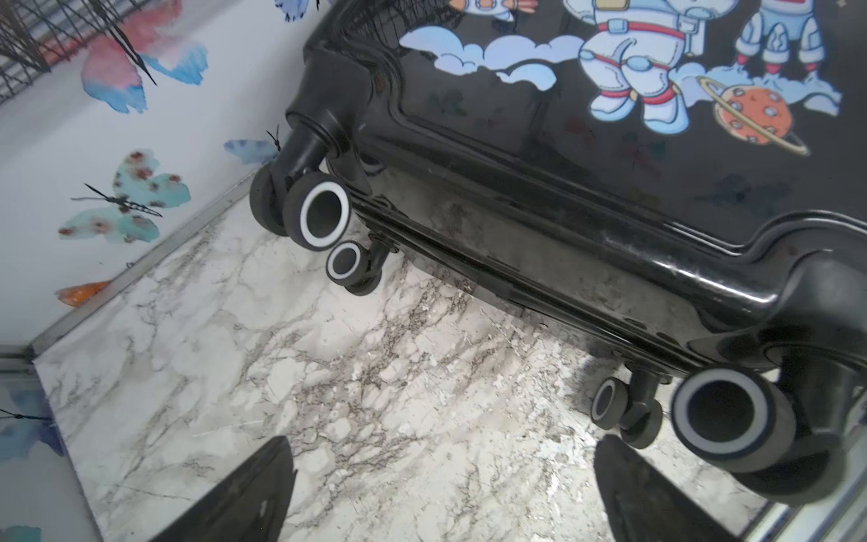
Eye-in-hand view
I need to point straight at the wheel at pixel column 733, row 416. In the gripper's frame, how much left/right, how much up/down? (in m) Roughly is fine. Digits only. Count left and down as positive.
[-0.16, 0.05]
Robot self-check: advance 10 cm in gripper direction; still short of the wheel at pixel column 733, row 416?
No.
